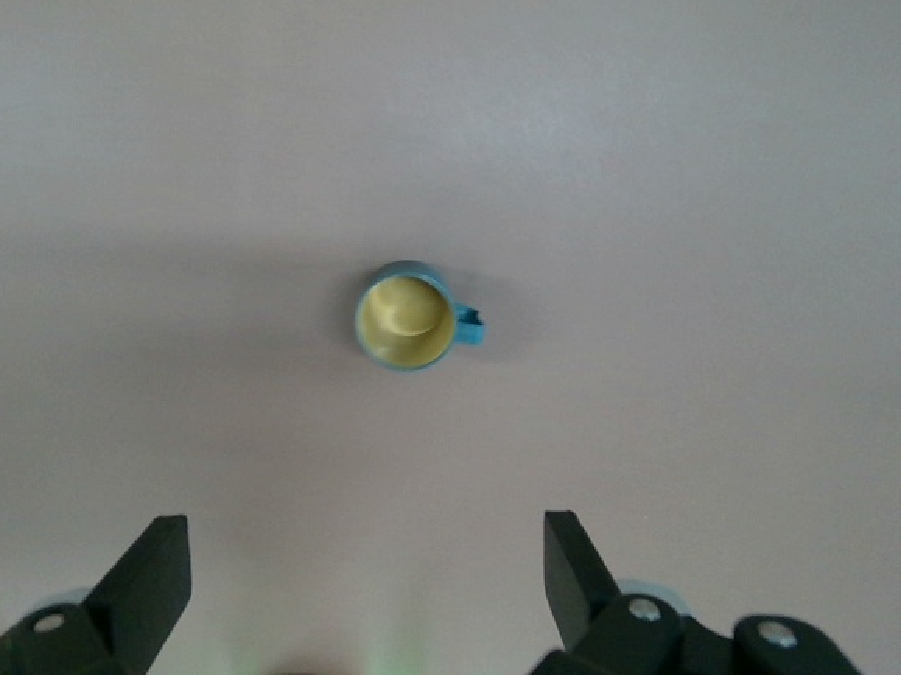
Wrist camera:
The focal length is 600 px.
Q1. Distance, please: fingertips to the handle. Give it in cm. Number only.
A1. 35.7

Q2. Could you work out how far sideways the hand has to go to line up with the cup? Give it in cm. Number only. Use signs: + is right.
A2. 1.9

Q3. Robot, how far forward along the tool axis is the cup from your fingertips? Give it in cm. Number only.
A3. 41.0

